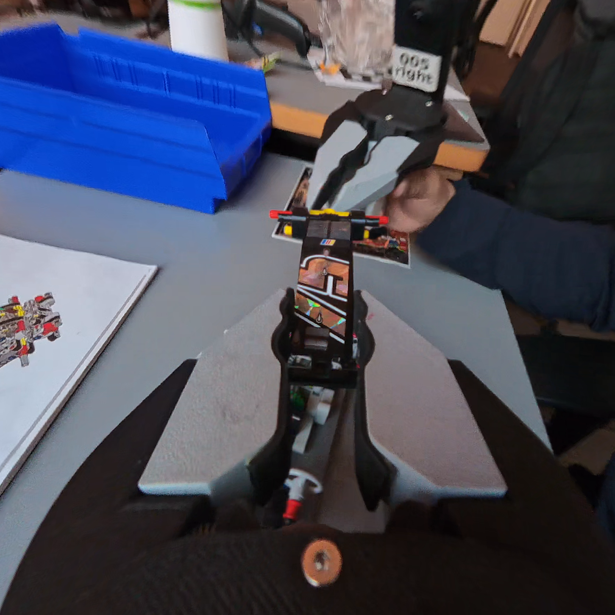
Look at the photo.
At what distance from the camera does point (86, 282) appear?
A. 306 mm
B. 497 mm
C. 805 mm
A. 306 mm
Compute the depth of point (280, 275) in camera coordinates.
A. 350 mm
B. 555 mm
A. 350 mm
Which of these two is further from the camera: point (148, 506), point (521, 195)?
A. point (148, 506)
B. point (521, 195)
B. point (521, 195)
What's the camera's distance to point (499, 148)?
A. 1045 mm
B. 1997 mm
A. 1045 mm
Give me the depth of point (348, 164).
A. 174 mm
B. 611 mm
C. 402 mm
D. 264 mm
D. 264 mm
how about point (303, 402), is it farther than 100 mm from the camera
A. Yes
B. No
A. Yes
